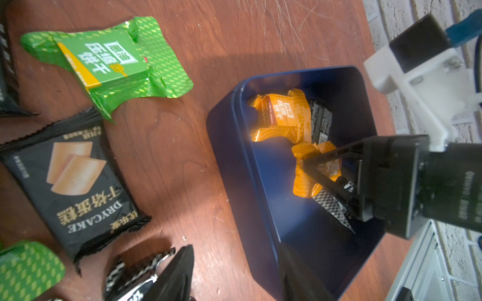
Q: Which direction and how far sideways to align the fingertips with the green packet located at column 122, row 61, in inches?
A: left 3.2 in
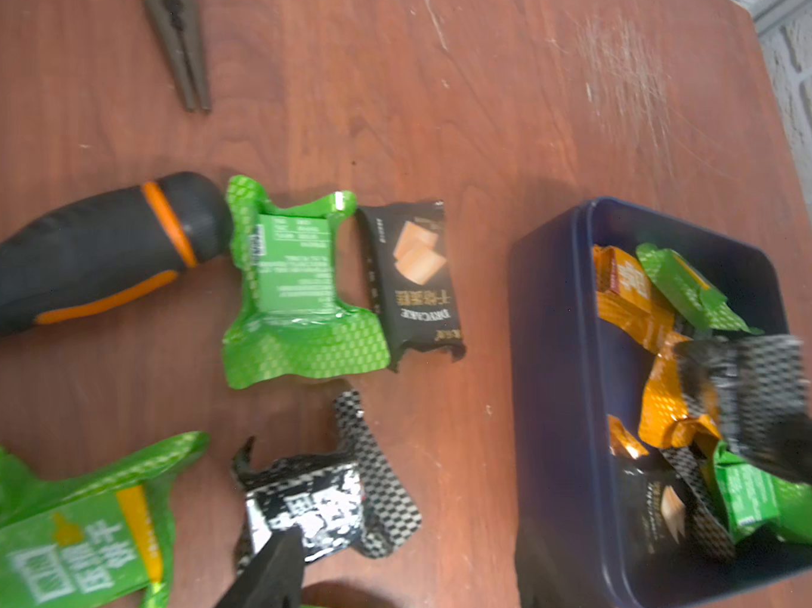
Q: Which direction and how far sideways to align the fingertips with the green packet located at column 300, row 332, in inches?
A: left 1.8 in
